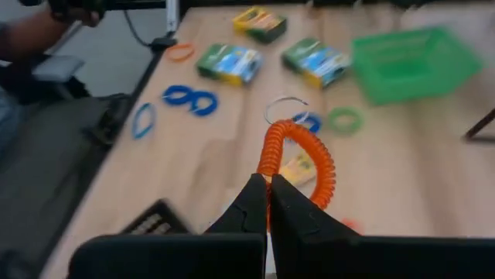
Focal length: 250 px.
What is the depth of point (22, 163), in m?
0.61
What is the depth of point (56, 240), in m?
0.32
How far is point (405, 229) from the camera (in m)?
0.29
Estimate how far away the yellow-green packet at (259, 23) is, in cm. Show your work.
Physical size ≈ 11.0 cm
Opposite edges: (237, 15), (283, 32)
Apparent size = √((283 − 237)² + (32 − 15)²) = 49 px
Depth = focal length × physical size ÷ apparent size = 250 × 11.0 ÷ 49 = 56.1 cm
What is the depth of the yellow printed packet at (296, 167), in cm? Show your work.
Physical size ≈ 3.6 cm
Opposite edges: (290, 159), (307, 181)
Apparent size = √((307 − 290)² + (181 − 159)²) = 28 px
Depth = focal length × physical size ÷ apparent size = 250 × 3.6 ÷ 28 = 32.1 cm
